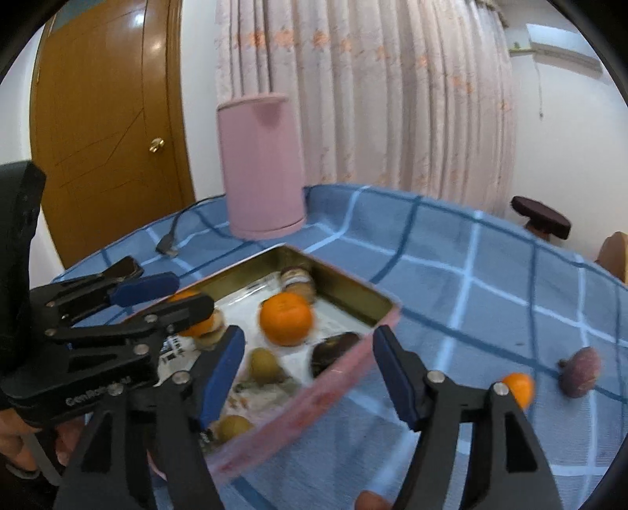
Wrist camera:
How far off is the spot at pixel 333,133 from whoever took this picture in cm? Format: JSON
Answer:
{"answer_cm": 93.6}
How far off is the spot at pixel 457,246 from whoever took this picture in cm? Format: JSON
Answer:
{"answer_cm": 29.4}
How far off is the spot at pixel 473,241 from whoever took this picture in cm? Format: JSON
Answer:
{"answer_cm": 28.3}
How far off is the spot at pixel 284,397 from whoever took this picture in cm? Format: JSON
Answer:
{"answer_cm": 15.8}
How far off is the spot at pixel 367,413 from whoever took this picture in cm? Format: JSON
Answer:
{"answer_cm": 14.4}
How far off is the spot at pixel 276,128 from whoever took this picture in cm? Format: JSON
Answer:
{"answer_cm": 30.2}
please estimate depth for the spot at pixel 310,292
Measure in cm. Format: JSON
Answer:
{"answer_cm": 22.6}
